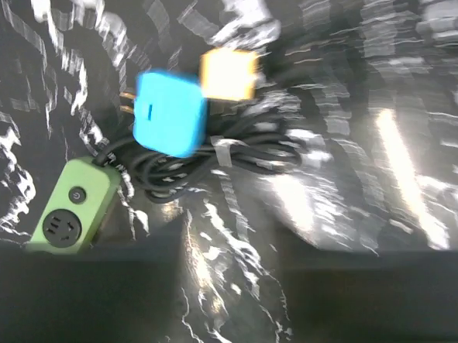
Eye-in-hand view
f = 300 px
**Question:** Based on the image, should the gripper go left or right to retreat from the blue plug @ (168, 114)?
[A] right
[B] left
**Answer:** A

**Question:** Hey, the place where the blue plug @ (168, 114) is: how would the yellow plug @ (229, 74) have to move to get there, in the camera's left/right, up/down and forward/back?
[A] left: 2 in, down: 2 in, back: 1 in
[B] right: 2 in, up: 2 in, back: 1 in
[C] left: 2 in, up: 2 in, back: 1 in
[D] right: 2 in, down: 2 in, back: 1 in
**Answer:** A

